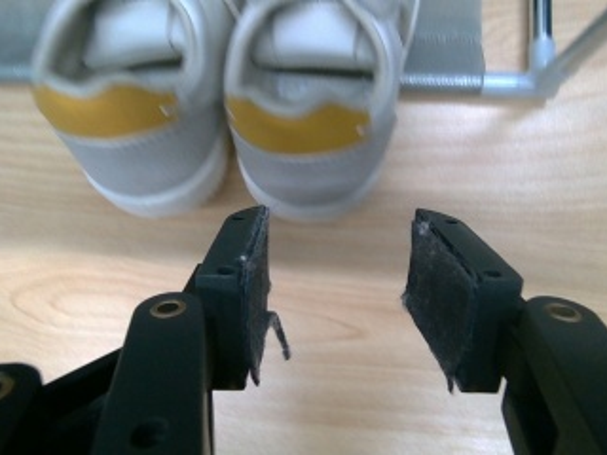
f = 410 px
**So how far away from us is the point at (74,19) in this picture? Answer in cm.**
Maybe 14.4 centimeters.

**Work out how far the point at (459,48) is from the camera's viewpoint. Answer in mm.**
201 millimeters, roughly.

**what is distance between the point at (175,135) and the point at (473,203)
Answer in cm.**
My estimate is 13.8 centimeters.

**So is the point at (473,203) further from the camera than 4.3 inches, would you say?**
Yes

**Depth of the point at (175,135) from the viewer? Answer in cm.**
14.3 centimeters.

